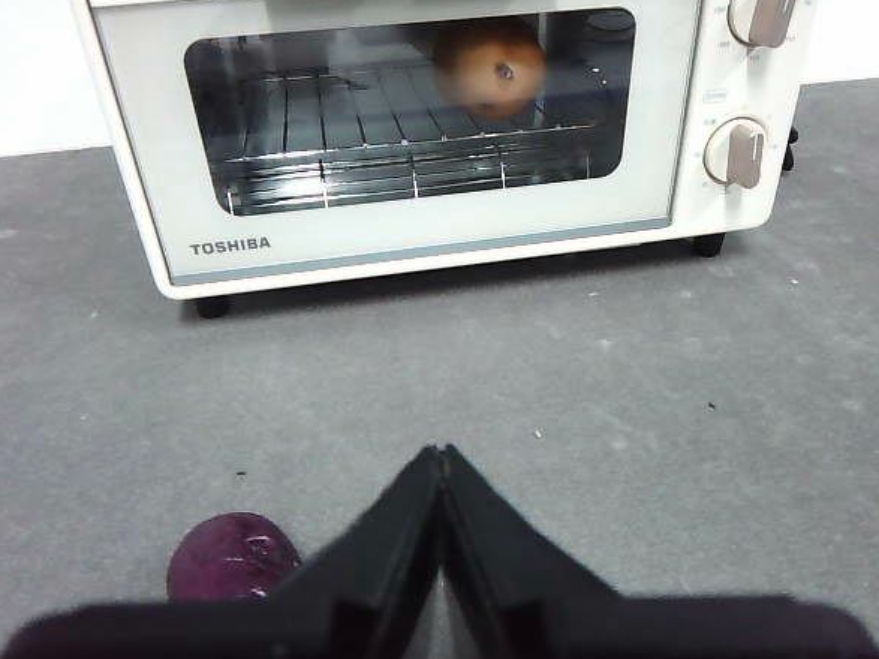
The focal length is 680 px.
**Question:** How far away along the pointing direction is the potato from the gripper fingertips? Measure in cm.
**Answer:** Approx. 26.5 cm.

**Question:** Where is the potato left-right relative to the gripper fingers, and how far? Measure in cm.
**Answer:** 2.5 cm right.

**Question:** Tool tip moves 20 cm along its heading. Still short of the oven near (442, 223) afterwards? Yes or no?
**Answer:** Yes.

**Question:** Self-check: in my camera frame, up or down to aim at the potato?
**Answer:** Up.

